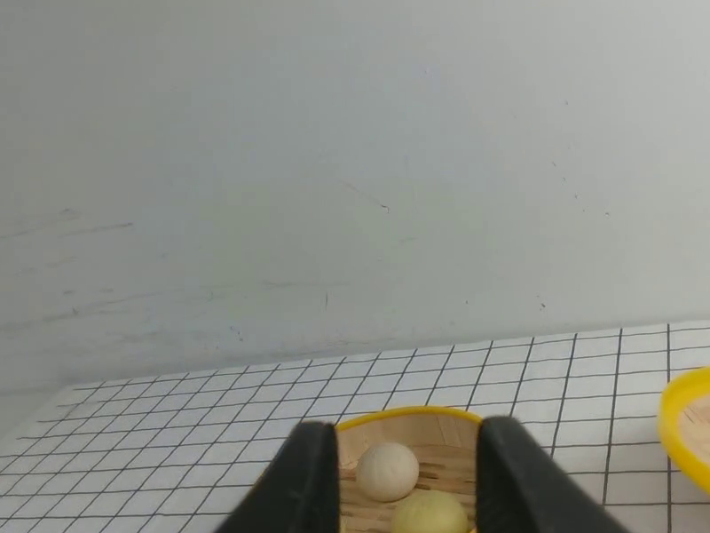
[request] Give a pixel on any basket, and its distance along the optical axis in cm.
[reply] (x=408, y=416), 70.8 cm
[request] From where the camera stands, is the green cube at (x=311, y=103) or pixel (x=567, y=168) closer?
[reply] not visible
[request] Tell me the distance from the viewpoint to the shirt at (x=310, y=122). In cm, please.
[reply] not in the image
